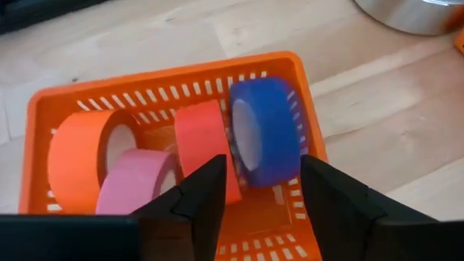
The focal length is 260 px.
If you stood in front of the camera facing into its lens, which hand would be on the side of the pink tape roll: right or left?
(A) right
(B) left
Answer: A
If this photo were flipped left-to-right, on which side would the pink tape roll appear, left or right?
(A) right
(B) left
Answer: A
